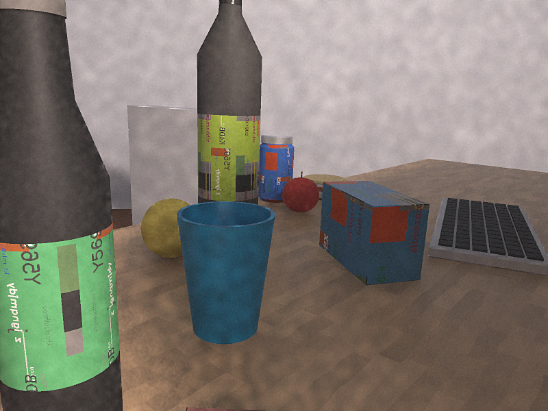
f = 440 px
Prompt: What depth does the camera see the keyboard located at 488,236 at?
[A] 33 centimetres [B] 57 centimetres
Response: [B]

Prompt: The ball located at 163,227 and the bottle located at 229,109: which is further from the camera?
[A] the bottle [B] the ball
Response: [A]

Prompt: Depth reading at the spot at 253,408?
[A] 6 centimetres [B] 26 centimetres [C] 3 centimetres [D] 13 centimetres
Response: [B]

